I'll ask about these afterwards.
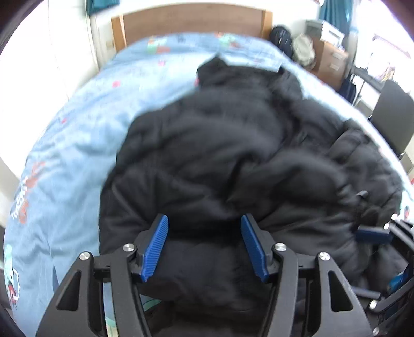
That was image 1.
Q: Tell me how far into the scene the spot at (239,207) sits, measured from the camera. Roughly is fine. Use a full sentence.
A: The camera depth at the spot at (239,207) is 117 millimeters.
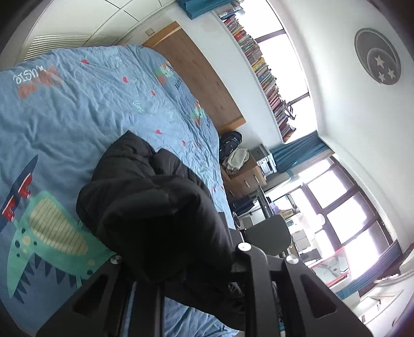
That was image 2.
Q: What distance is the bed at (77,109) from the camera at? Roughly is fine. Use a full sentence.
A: The camera is separated from the bed at (77,109) by 329 millimeters.
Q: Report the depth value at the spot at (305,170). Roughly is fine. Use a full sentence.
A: The image puts the spot at (305,170) at a depth of 2351 millimeters.
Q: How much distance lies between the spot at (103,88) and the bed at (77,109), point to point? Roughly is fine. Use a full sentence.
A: The real-world distance between the spot at (103,88) and the bed at (77,109) is approximately 205 millimeters.
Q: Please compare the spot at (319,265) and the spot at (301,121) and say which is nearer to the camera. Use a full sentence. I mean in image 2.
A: Of the spot at (319,265) and the spot at (301,121), the shallower in depth is the spot at (319,265).
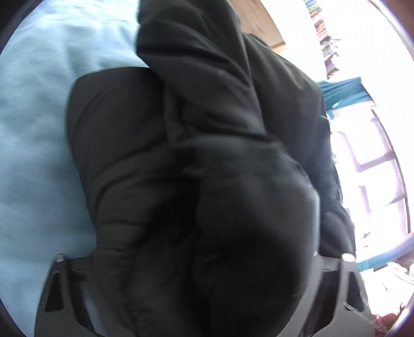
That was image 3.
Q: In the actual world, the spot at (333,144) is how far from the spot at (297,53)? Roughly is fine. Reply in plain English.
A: Straight-line distance, the spot at (333,144) to the spot at (297,53): 1370 millimeters.
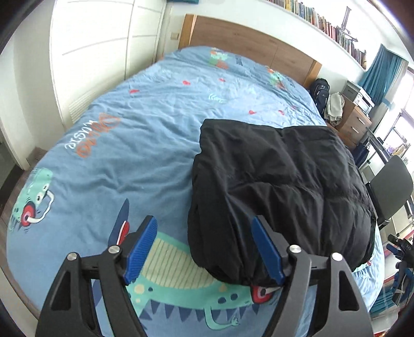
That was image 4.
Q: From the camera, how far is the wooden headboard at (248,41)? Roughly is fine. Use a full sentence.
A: The camera is separated from the wooden headboard at (248,41) by 1141 millimeters.
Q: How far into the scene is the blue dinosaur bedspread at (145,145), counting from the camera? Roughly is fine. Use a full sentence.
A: The camera's distance to the blue dinosaur bedspread at (145,145) comes out to 377 millimeters.
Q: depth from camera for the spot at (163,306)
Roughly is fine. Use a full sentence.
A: The spot at (163,306) is at a depth of 183 millimeters.
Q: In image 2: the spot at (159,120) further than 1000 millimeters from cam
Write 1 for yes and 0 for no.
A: 0
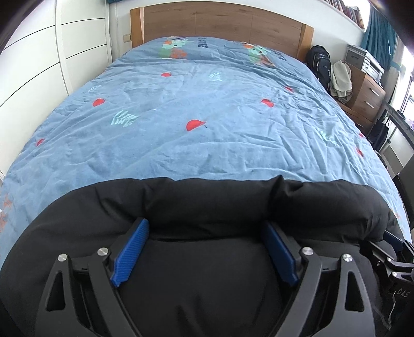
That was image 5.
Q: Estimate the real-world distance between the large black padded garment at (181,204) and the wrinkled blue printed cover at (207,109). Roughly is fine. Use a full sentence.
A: From the large black padded garment at (181,204) to the wrinkled blue printed cover at (207,109) it is 301 millimeters.
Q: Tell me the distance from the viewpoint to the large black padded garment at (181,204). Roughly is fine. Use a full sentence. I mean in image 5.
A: By my estimate, the large black padded garment at (181,204) is 109 millimeters from the camera.
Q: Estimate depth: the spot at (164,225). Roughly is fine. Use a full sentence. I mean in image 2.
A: Looking through the camera, the spot at (164,225) is about 63 millimeters away.
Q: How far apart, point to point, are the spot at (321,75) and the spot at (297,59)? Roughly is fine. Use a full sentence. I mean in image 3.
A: Measured point to point, the spot at (321,75) and the spot at (297,59) are 516 millimeters apart.
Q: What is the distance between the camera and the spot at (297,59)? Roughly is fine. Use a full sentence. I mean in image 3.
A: Measured from the camera, the spot at (297,59) is 1188 millimeters away.
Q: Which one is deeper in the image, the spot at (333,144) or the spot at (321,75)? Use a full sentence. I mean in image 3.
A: Between the spot at (333,144) and the spot at (321,75), the one that lies farther from the camera is the spot at (333,144).
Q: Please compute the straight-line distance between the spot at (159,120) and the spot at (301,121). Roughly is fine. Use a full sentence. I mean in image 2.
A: The Euclidean distance from the spot at (159,120) to the spot at (301,121) measures 2401 millimeters.
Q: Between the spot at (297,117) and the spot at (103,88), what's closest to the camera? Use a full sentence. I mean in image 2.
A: Measured from the camera, the closer of the spot at (297,117) and the spot at (103,88) is the spot at (103,88).
